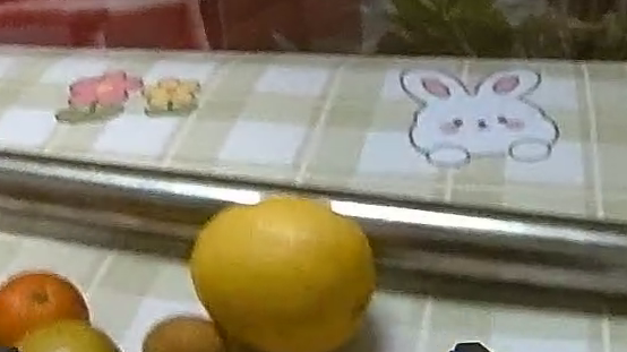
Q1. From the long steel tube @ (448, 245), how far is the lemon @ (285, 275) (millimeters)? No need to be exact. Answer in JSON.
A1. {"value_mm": 68}

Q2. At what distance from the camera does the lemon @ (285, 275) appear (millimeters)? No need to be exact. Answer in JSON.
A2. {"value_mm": 260}

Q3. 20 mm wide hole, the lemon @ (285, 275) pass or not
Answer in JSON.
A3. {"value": false}

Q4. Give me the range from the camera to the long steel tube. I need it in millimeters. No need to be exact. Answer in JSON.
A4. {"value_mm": 292}

